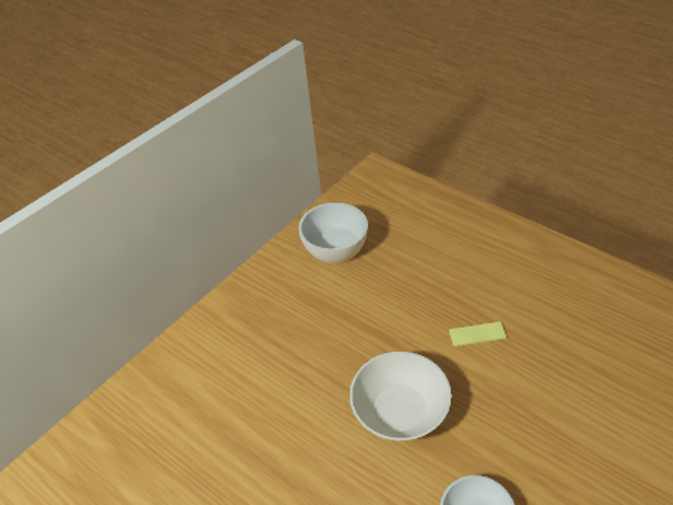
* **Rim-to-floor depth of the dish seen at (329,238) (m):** 0.040
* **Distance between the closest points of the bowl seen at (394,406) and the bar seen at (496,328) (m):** 0.070
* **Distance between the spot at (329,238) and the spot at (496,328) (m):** 0.310
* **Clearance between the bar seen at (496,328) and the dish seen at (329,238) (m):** 0.192
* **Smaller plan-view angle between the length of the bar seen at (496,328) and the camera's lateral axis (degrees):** 7
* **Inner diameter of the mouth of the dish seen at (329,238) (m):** 0.100
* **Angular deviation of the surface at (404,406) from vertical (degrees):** 90
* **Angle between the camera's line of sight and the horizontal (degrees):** 46
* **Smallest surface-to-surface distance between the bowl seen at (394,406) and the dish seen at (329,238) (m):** 0.195
